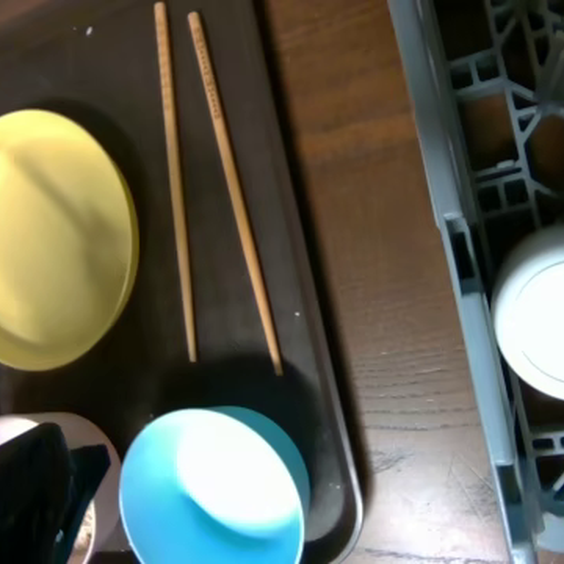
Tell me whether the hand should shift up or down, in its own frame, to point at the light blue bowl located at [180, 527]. Down.
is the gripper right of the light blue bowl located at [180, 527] Yes.
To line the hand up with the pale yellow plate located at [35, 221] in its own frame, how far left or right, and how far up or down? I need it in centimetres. Left 20.6 centimetres; down 4.5 centimetres.
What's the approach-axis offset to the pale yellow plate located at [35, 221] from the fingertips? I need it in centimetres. 28.6 centimetres.
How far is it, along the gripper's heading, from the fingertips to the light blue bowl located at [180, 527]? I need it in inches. 6.5 inches.
